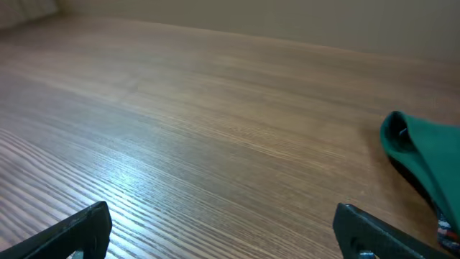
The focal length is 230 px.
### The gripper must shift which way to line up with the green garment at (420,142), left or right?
Right

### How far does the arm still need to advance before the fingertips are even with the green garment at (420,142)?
15.5 centimetres

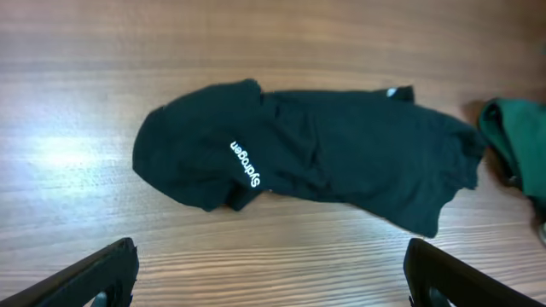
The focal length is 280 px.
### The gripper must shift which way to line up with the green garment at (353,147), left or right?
Right

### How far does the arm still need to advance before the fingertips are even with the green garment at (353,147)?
33.0 centimetres

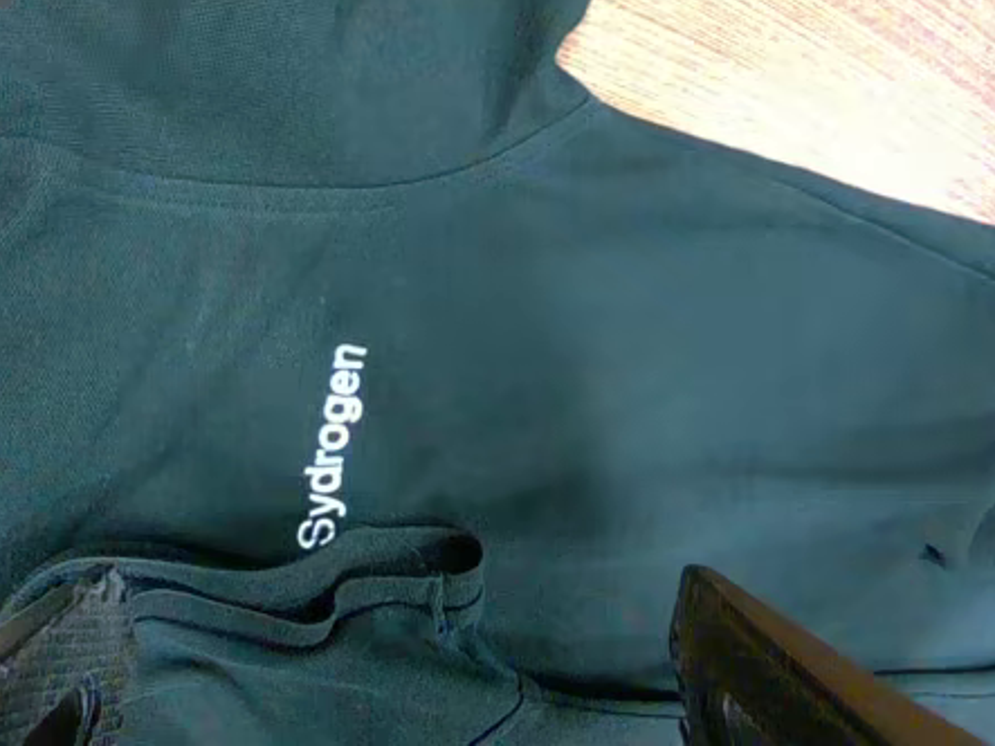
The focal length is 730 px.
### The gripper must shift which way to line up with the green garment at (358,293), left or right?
Left

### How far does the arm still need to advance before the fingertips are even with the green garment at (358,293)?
13.0 centimetres

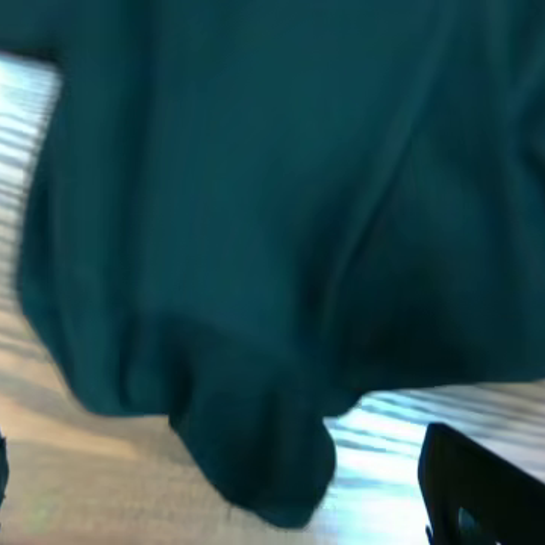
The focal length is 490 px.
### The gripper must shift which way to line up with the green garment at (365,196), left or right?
Right

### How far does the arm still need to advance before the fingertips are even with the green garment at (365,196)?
14.4 centimetres

